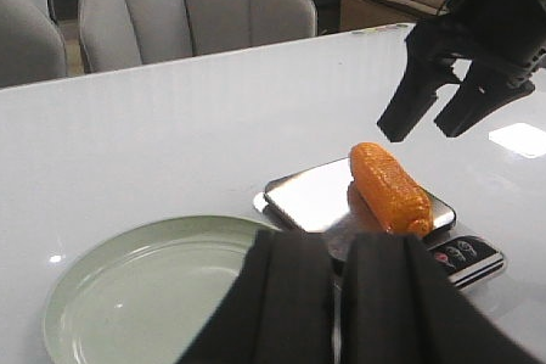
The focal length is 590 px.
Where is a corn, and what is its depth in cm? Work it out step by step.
Position in the image: (401, 207)
Edges: (370, 208), (407, 175)
Apparent span = √((407 - 370)² + (208 - 175)²) = 50 px
Real span ≈ 4.3 cm
Distance from the camera = focal length × real span / apparent span = 590 × 4.3 / 50 = 50.7 cm
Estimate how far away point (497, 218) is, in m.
0.602
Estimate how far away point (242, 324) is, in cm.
8.3
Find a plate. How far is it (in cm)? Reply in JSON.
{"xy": [128, 307], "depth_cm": 45.0}
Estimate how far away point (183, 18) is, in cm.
125.0
